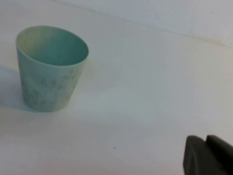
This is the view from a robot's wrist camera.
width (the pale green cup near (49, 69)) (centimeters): 7
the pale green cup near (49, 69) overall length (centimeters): 11
